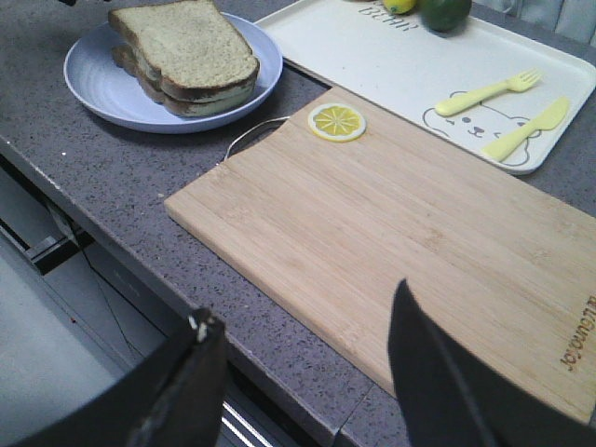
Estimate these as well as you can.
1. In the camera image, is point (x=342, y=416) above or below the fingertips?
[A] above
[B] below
B
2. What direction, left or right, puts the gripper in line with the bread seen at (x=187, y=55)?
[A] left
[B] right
A
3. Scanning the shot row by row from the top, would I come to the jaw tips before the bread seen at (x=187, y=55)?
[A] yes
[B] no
B
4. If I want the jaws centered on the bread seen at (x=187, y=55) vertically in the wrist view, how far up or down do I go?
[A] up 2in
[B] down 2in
A
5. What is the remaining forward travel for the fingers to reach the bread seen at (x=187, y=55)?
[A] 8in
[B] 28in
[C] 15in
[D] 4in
C
